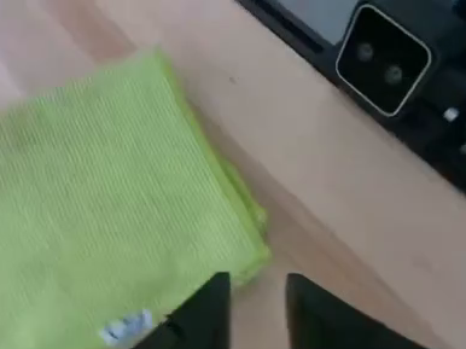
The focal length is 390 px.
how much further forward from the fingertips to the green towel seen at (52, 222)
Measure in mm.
80mm from the fingertips.
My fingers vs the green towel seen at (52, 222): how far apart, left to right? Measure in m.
It's 0.093m to the left.
